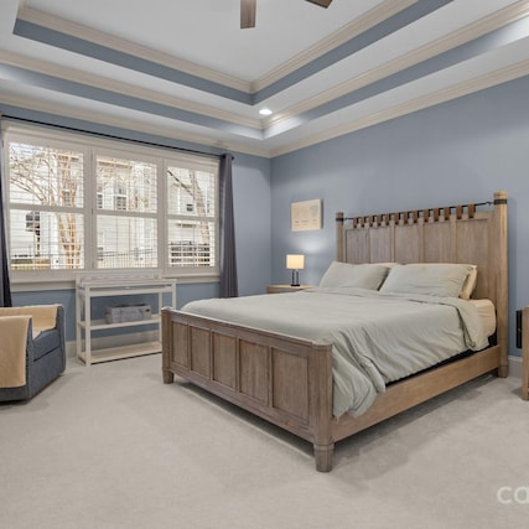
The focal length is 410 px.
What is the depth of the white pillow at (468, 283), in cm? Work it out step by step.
Edges: (473, 265), (465, 299)
Real size ≈ 30.9 cm
Apparent size = √((473 - 465)² + (299 - 265)²) = 35 px
Depth = focal length · real size / apparent size = 410 · 30.9 / 35 = 362.0 cm
